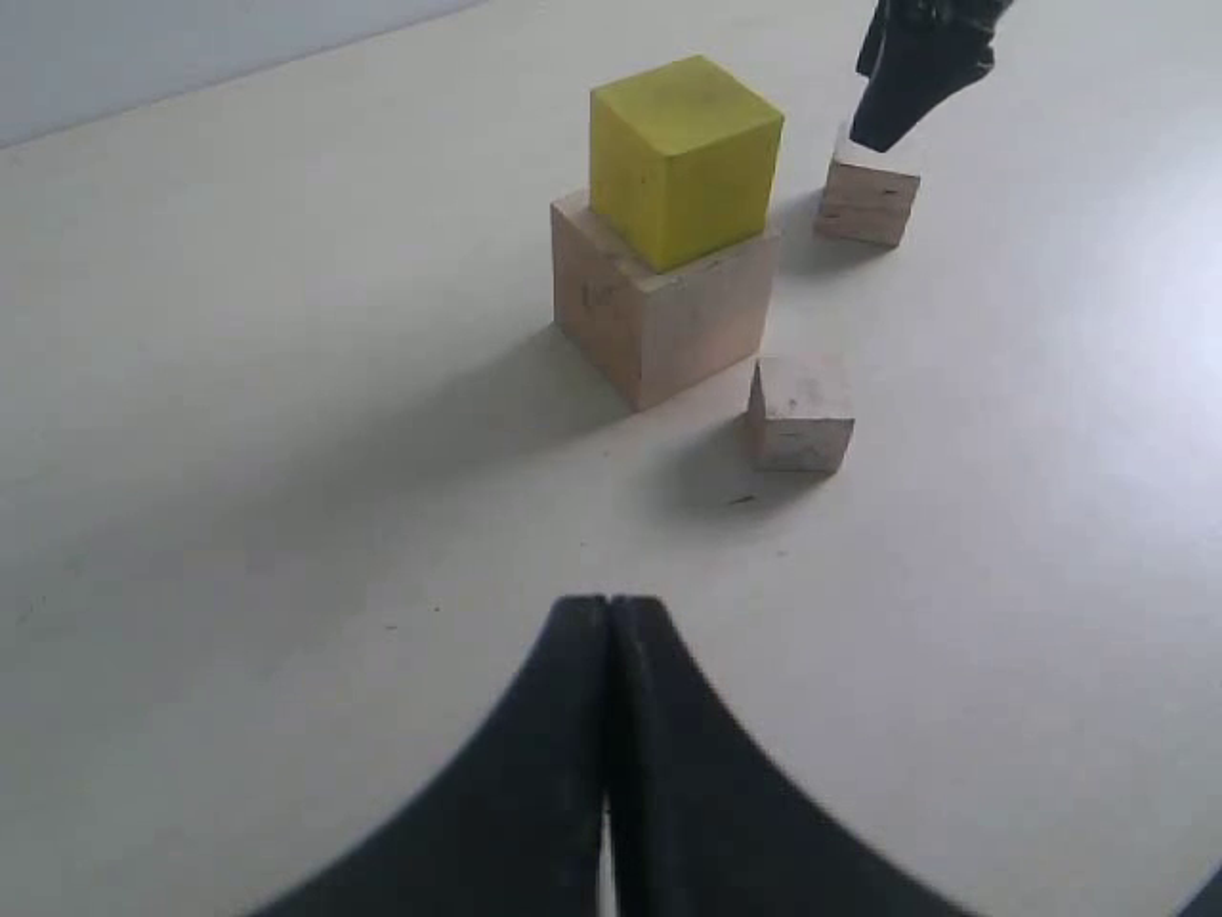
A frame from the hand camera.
<question>Is the small cube @ (799, 415) small enough across to fit a 0.1 meters opening?</question>
<answer>Yes</answer>
<question>Is the yellow cube @ (684, 142) small enough across to fit a 0.2 meters opening?</question>
<answer>Yes</answer>
<question>What's the distance to the large pale wooden cube @ (659, 333) from the camera position?</question>
<answer>0.435 meters</answer>
